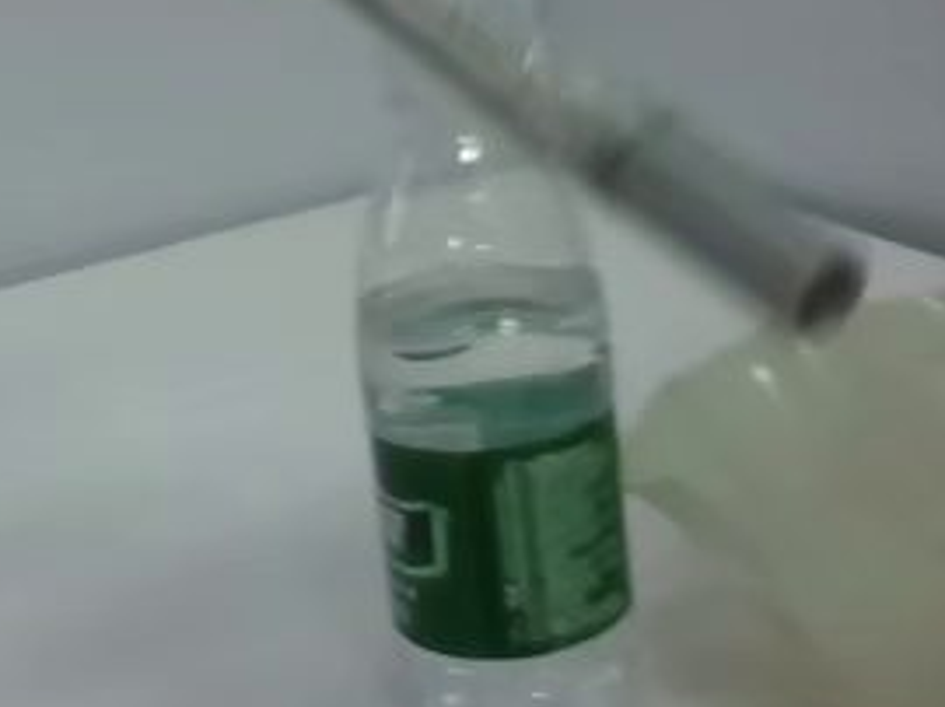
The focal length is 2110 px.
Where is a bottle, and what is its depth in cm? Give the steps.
Pixel: (484, 362)
Edge pixels: (373, 428), (610, 407)
Size in the image = √((610 - 373)² + (428 - 407)²) = 238 px
Actual size ≈ 5.5 cm
Distance = focal length × actual size / size in the image = 2110 × 5.5 / 238 = 48.8 cm
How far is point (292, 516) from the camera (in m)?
0.66
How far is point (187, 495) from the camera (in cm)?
68.7
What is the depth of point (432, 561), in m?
0.49
